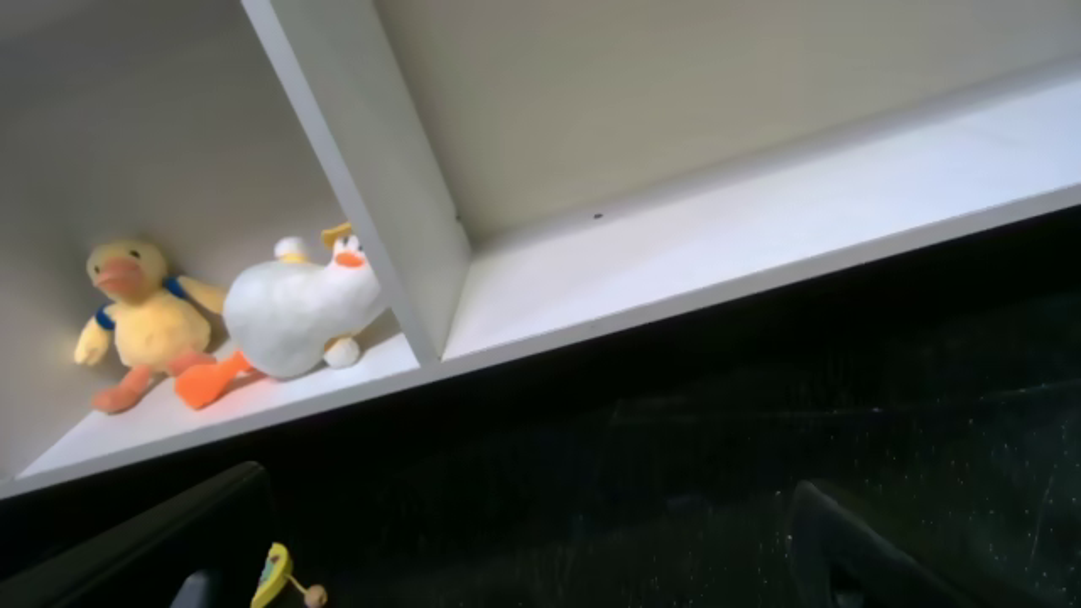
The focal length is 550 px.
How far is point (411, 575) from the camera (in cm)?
29.0
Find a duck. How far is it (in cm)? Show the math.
Position in the image: (301, 304)
Edges: (257, 264), (289, 377)
Size in the image = √((289 - 257)² + (377 - 264)²) = 117 px
Physical size ≈ 7.3 cm
Depth = focal length · physical size / size in the image = 550 · 7.3 / 117 = 34.3 cm
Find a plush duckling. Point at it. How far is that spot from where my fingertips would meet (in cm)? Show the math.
Where the fingertips would meet: at (543, 473), depth ≈ 9.8 cm
Plush duckling: at (159, 328), depth ≈ 41.2 cm
Ahead = object depth - fingertip depth = 41.2 - 9.8 = 31.4 cm
Right of the fingertips ≈ -28.8 cm
Down from the fingertips ≈ -1.5 cm
Distance = √(ahead² + right² + down²) = √(31.4² + (-28.8)² + (-1.5)²) = 42.6 cm
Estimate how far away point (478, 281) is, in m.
0.39
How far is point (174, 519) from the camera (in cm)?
7.1
